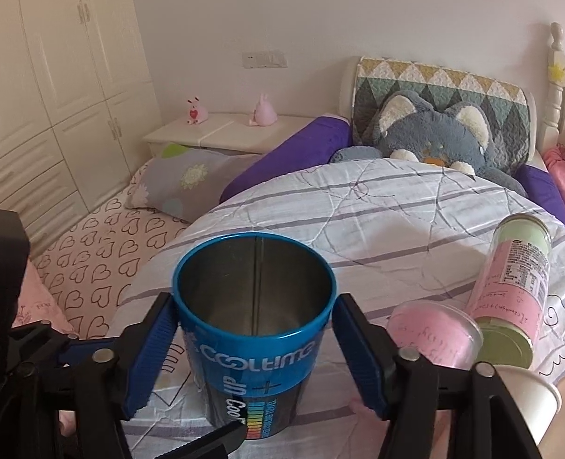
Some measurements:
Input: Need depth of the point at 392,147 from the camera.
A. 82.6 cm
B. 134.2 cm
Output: A
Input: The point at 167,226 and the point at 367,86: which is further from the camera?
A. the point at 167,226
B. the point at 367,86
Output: A
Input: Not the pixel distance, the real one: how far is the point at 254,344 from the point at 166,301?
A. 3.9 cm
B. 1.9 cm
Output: A
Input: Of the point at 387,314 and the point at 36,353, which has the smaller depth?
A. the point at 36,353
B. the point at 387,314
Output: A
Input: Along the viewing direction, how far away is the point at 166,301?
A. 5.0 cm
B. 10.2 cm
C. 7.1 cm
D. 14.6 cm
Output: B
